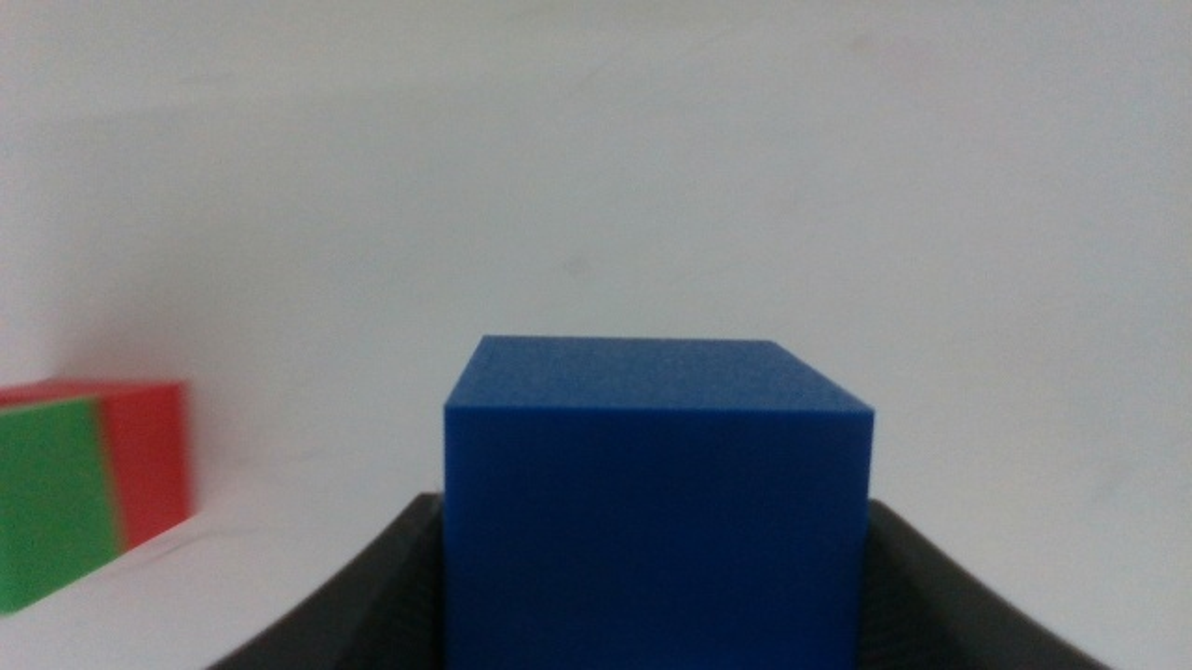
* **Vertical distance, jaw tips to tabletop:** 18.6 centimeters
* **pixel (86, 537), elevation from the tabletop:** 4.2 centimeters
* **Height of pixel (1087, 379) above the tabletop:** 0.0 centimeters
